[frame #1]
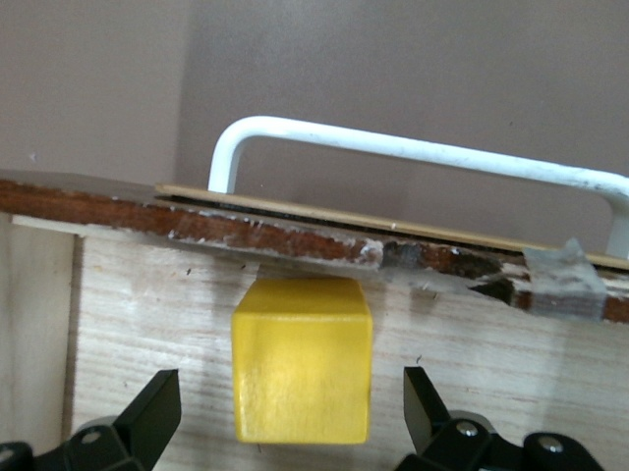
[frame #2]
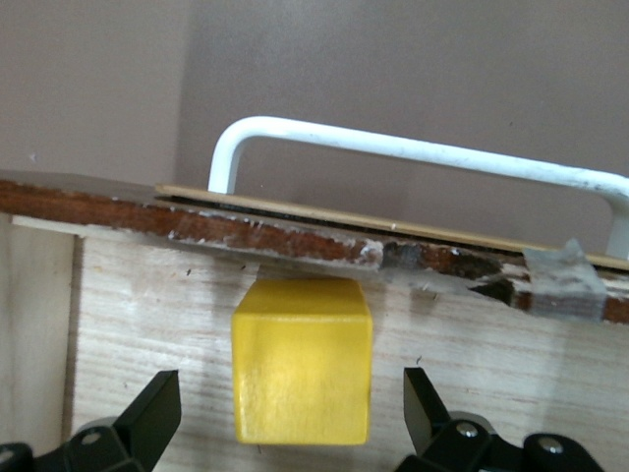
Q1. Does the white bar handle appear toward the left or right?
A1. Right

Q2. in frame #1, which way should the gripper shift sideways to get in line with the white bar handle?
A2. Right

